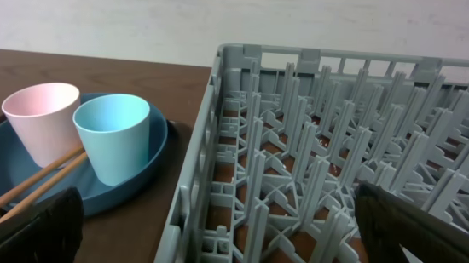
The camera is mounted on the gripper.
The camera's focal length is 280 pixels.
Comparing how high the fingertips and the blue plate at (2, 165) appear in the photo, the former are lower.
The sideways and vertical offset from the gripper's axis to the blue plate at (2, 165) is 236 millimetres to the left and 114 millimetres down.
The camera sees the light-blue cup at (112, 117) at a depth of 314 millimetres.
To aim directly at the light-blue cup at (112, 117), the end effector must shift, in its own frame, down.
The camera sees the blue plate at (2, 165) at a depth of 306 millimetres.
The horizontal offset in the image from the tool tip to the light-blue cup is 116 millimetres to the left.
